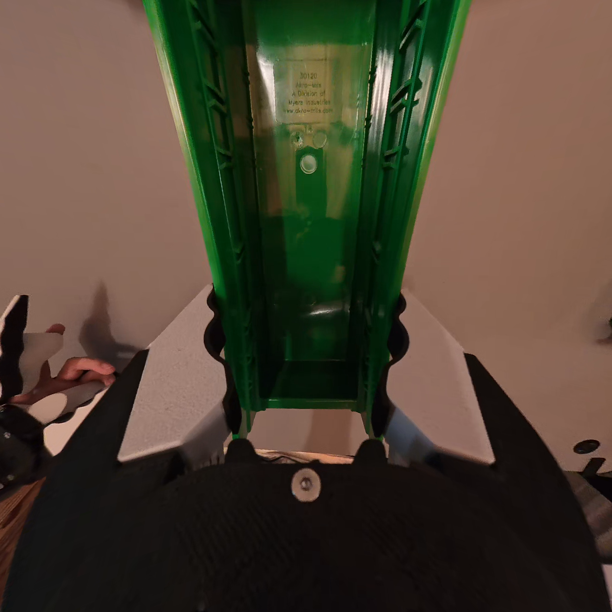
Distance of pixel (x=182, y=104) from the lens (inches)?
Relative to the camera, pixel (x=182, y=104) sits at a depth of 3.6 in.
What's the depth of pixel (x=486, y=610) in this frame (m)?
The camera sees pixel (x=486, y=610) at a depth of 0.037 m.
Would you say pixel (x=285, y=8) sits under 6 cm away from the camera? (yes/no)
No
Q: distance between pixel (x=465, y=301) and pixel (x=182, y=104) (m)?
Pixel (x=465, y=301) and pixel (x=182, y=104) are 0.308 m apart.
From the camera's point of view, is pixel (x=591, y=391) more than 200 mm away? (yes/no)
Yes
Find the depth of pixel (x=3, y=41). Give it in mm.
Pixel (x=3, y=41) lies at roughly 200 mm from the camera.
